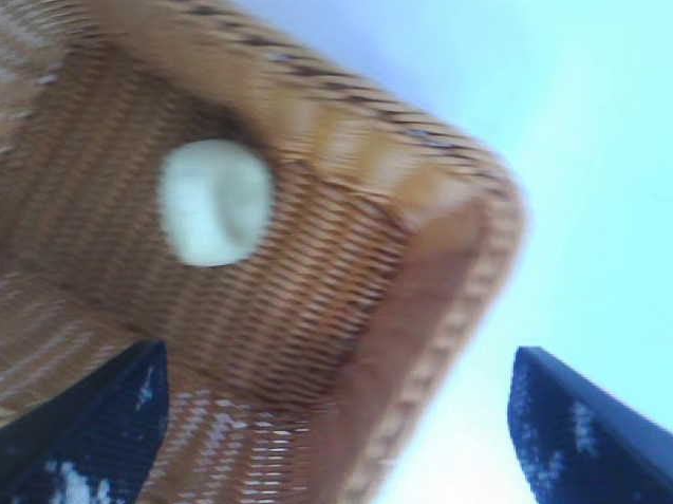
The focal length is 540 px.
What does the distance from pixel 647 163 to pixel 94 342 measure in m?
0.31

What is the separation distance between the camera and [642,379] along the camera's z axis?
294mm

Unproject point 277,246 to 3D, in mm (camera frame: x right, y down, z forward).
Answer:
(-32, -3, 297)

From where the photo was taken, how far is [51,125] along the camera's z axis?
0.976ft

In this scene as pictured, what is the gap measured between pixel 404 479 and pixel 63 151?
0.835ft

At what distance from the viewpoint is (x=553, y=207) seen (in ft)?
0.98

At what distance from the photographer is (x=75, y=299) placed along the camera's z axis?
295 mm

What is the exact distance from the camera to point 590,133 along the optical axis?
299mm

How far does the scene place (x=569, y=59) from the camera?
301 mm

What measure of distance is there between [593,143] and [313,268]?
0.17 metres

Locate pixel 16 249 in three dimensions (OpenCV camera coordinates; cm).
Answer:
(-17.2, -0.1, 29.5)

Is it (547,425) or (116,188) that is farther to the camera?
(116,188)

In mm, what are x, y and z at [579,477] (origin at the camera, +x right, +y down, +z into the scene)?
(41, 38, 93)

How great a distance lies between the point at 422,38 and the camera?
0.30m

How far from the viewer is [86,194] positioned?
0.30m

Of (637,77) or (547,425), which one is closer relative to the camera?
(547,425)

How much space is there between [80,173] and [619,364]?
308mm

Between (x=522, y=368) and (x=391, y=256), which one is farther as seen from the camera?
(x=391, y=256)

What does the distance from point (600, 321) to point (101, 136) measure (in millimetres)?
288

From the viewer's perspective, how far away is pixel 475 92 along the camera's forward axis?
11.80 inches

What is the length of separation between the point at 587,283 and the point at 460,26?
158 mm
